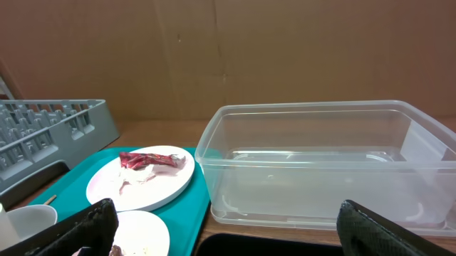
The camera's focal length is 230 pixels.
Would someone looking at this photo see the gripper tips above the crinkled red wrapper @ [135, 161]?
No.
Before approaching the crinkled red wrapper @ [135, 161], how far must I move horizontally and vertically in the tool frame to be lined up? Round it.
Left: 7 in, then down: 7 in.
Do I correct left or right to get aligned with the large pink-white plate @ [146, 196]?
Left.
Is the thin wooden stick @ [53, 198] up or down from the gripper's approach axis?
Down.
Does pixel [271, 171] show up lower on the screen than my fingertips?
No.
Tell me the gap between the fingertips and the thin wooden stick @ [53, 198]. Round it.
17 in.
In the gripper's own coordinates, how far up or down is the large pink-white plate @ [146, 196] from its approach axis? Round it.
Down: 7 in.
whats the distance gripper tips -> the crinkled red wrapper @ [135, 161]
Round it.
16 in.
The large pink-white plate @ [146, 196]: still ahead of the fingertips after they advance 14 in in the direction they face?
No.
